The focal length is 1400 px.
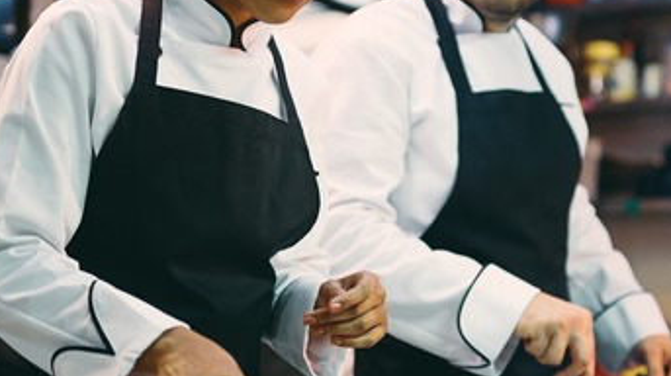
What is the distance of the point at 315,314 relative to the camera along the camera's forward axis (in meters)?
1.69

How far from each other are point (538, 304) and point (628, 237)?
340cm

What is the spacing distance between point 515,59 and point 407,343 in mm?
604

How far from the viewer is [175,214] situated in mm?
1731

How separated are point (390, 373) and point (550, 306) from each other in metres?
0.35

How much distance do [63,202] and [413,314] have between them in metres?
0.66

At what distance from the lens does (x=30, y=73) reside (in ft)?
5.37

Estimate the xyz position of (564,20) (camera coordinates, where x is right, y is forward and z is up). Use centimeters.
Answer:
(85, 516, 62)

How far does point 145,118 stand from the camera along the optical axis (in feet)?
5.64

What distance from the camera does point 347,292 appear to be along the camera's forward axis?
1.68 m

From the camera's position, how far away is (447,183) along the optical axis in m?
2.29

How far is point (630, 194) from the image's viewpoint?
16.6 feet

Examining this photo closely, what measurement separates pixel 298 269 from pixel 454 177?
473mm

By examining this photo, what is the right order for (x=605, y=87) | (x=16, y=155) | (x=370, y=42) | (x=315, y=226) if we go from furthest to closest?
(x=605, y=87), (x=370, y=42), (x=315, y=226), (x=16, y=155)

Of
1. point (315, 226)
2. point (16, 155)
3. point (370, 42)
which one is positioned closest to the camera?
point (16, 155)

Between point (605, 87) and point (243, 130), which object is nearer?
point (243, 130)

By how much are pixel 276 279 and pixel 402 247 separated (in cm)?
29

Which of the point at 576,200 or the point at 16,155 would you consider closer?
the point at 16,155

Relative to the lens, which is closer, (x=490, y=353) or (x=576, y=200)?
(x=490, y=353)

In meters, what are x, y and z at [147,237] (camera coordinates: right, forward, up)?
(-0.23, 1.71, -0.06)

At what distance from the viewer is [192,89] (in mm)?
1788

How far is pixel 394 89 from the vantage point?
2285 mm

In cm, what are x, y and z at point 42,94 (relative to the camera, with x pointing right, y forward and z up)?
(-34, 163, 11)
